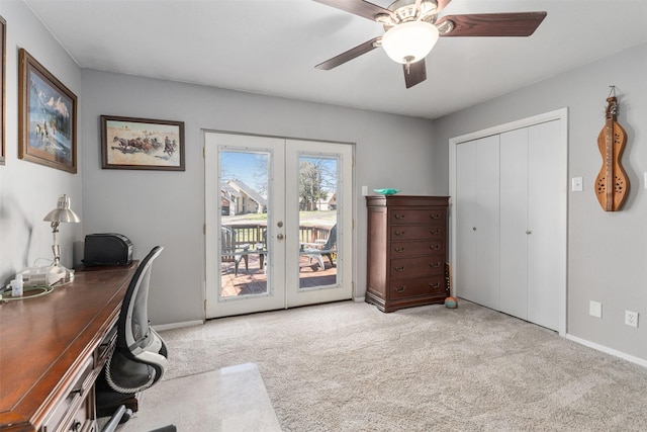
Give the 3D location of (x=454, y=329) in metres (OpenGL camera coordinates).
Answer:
(1.23, -1.06, -2.88)

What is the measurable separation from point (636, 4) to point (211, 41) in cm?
265

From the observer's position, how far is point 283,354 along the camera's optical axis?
2.40 m

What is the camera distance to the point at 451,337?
2699 millimetres

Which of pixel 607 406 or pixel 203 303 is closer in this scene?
pixel 607 406

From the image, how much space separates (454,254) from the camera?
153 inches

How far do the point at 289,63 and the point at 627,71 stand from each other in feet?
8.42

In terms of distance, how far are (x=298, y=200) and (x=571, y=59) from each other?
268cm

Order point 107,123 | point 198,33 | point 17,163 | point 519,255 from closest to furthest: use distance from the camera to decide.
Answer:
point 17,163 < point 198,33 < point 107,123 < point 519,255

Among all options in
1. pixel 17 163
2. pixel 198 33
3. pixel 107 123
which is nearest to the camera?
pixel 17 163

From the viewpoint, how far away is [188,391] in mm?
1945

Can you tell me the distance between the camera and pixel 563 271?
2.71 meters

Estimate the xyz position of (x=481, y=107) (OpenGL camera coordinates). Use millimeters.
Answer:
(1786, 1221, -3451)

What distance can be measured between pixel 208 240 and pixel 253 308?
0.87 meters

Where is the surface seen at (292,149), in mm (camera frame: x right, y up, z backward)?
(-340, 735, -3367)

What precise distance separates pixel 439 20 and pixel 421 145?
107 inches

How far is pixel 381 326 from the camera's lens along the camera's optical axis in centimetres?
296

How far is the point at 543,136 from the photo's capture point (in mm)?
2883

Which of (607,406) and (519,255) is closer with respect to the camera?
(607,406)

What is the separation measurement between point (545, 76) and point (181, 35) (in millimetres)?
3047

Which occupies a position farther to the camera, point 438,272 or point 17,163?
point 438,272

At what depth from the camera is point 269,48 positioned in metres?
2.27

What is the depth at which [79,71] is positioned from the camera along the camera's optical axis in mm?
2527
